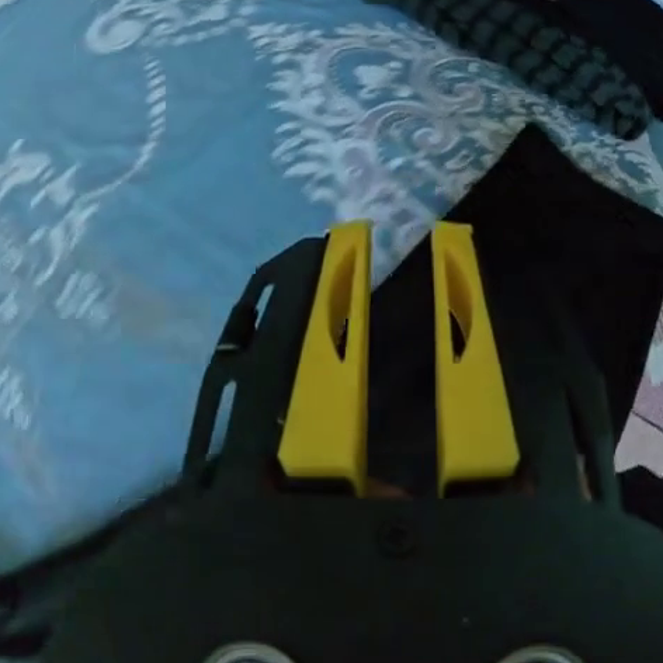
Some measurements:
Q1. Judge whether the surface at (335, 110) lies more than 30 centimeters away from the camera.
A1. Yes.

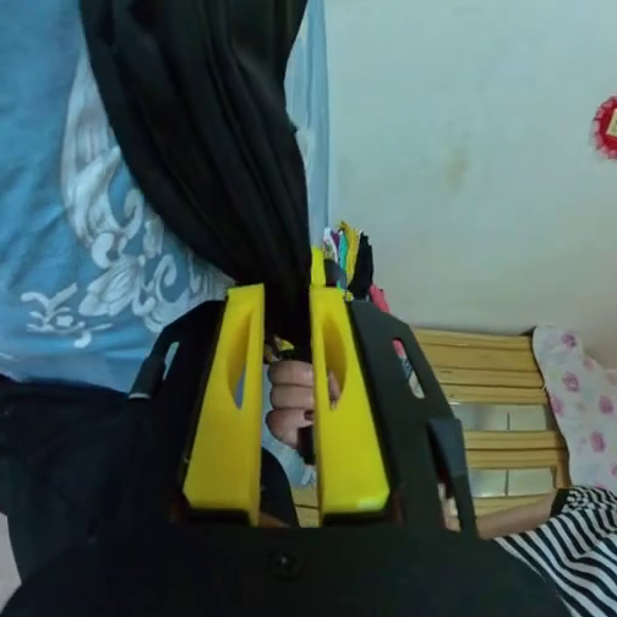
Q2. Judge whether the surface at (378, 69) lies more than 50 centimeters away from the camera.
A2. Yes.

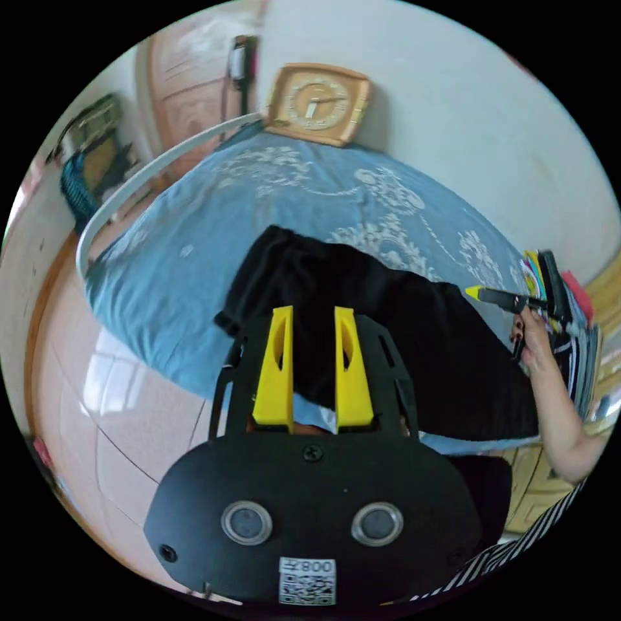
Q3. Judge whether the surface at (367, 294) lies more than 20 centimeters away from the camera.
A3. Yes.

